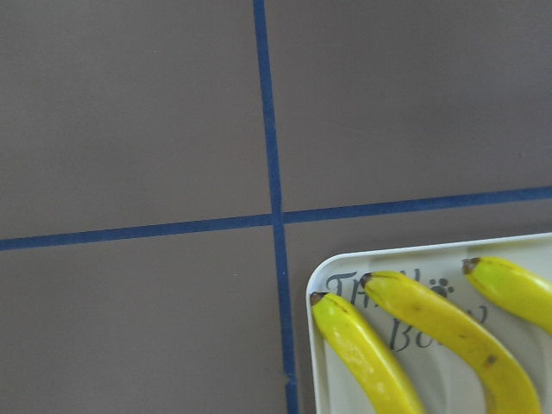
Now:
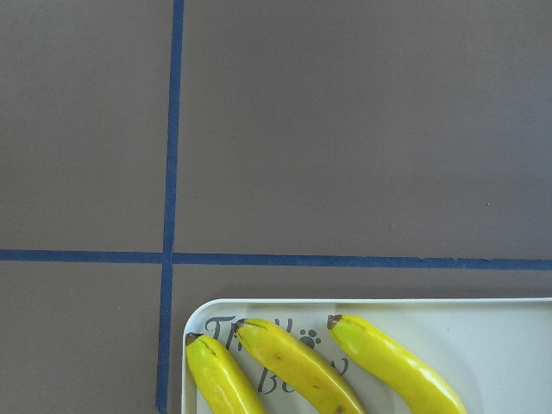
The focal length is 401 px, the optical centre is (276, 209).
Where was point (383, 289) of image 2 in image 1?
[519, 226]
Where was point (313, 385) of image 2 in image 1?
[460, 335]
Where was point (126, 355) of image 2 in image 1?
[249, 322]
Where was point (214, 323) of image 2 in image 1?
[335, 280]
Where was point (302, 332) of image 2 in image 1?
[432, 282]
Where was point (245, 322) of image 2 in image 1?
[373, 275]
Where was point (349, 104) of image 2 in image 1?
[456, 24]
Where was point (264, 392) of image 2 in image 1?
[396, 349]
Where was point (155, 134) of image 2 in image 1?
[247, 90]
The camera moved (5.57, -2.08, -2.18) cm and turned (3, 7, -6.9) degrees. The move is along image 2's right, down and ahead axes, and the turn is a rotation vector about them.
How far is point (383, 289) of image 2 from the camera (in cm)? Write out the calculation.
Match in image 1: (519, 226)
Lens distortion: small
Without the rotation = (519, 226) rotated by (-3, -7, 6.9) degrees = (453, 270)
Shift in x = 453 - 383 = 70 px
Pixels from centre = 453 - 276 = 177 px
Depth = (focal length * move right - pixels from centre * move ahead) / shift = (401 * 5.57 - 177 * (-2.18)) / 70 = (2233.57 - (-385.86)) / 70 = 2619.43 / 70 = 37.4 cm
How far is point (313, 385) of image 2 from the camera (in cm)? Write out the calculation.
Match in image 1: (460, 335)
Lens distortion: small
Without the rotation = (460, 335) rotated by (-3, -7, 6.9) degrees = (390, 370)
Shift in x = 390 - 313 = 77 px
Pixels from centre = 390 - 276 = 114 px
Depth = (focal length * move right - pixels from centre * move ahead) / shift = (401 * 5.57 - 114 * (-2.18)) / 77 = (2233.57 - (-248.52)) / 77 = 2482.09 / 77 = 32.2 cm
